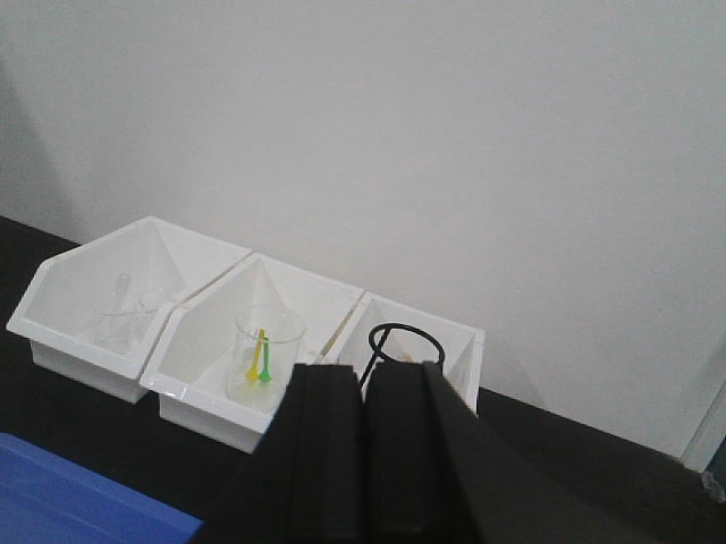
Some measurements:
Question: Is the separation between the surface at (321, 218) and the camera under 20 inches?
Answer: no

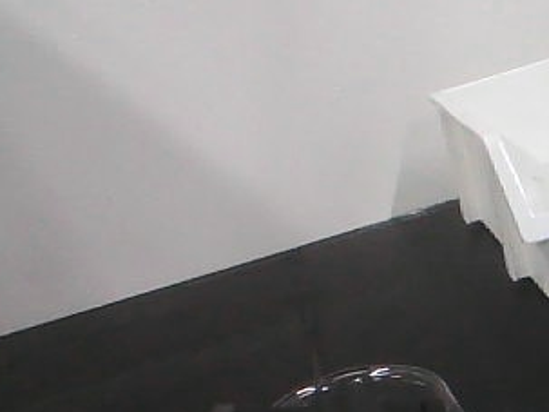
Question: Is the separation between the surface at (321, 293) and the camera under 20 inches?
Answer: no

